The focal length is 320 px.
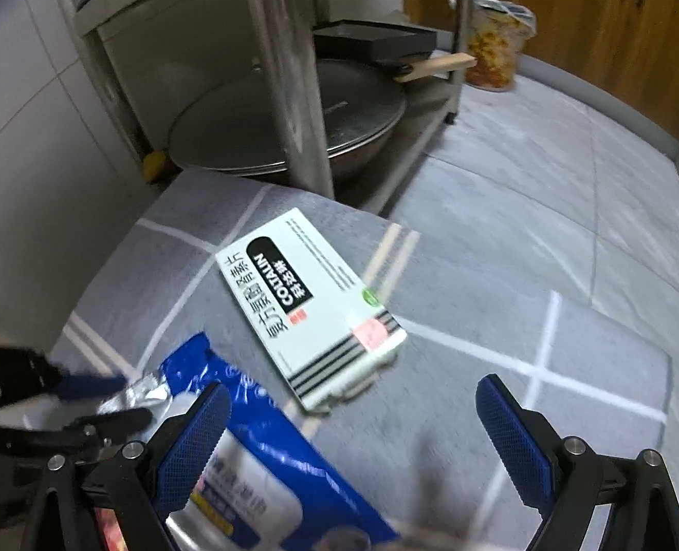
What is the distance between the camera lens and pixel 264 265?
0.20 m

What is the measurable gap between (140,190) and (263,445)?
536 millimetres

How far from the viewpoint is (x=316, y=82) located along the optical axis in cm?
19.0

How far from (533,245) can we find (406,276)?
1.348 feet

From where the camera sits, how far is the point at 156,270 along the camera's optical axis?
23.7 centimetres

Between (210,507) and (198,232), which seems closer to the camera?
(210,507)

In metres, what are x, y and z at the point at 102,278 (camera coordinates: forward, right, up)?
(0.241, -0.228, 0.001)

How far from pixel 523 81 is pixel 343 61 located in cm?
85.7

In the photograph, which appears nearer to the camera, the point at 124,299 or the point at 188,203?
the point at 124,299

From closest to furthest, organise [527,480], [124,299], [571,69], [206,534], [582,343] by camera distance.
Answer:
[527,480], [206,534], [582,343], [124,299], [571,69]

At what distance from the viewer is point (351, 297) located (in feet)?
0.62

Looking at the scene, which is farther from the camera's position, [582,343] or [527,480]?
[582,343]

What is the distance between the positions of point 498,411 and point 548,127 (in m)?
0.94

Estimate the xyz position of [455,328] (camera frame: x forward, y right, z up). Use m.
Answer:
(0.190, 0.074, -0.033)

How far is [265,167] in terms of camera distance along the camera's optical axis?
0.956ft

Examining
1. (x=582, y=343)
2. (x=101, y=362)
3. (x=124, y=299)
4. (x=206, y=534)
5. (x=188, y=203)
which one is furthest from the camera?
(x=188, y=203)

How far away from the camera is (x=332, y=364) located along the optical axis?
169mm

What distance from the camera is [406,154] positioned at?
461 mm

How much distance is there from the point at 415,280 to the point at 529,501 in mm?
163

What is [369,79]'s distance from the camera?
0.39 meters

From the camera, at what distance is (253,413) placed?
15.7 cm

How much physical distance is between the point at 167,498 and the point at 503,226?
0.59 m

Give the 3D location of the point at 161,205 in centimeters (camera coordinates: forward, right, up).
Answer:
(28.0, -18.1, 7.3)
